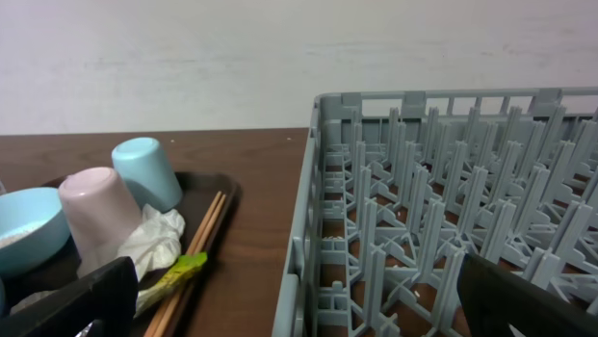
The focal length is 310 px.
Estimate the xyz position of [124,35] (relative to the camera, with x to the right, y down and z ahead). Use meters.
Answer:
(-0.311, -0.238, 0.554)

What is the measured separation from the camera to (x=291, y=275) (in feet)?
0.585

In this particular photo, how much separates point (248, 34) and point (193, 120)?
0.207 m

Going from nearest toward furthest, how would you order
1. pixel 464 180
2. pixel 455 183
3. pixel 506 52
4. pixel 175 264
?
pixel 175 264 → pixel 455 183 → pixel 464 180 → pixel 506 52

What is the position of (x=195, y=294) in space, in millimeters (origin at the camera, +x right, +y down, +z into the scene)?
(-98, 118, 292)

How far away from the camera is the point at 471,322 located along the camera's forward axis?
3.35 inches

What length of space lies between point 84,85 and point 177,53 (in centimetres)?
21.1

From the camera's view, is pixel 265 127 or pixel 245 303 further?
pixel 265 127

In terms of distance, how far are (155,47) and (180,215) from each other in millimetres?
355

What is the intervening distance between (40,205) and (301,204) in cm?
34.9

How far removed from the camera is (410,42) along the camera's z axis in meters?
0.526

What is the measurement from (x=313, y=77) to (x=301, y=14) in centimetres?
10.5

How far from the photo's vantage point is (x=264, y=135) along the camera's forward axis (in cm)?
59.7

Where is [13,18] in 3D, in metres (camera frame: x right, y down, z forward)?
(-0.508, -0.267, 0.554)

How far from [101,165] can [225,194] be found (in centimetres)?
26.4

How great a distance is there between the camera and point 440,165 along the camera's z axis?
0.434 m

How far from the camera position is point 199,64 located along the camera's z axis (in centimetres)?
57.1

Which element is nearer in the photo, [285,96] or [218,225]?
[218,225]

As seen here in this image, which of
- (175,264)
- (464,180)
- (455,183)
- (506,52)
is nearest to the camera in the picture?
(175,264)

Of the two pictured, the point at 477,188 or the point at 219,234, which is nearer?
the point at 477,188

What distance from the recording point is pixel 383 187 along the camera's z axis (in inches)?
15.46

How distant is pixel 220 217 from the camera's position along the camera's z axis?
0.381 metres

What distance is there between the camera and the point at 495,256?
28.3cm
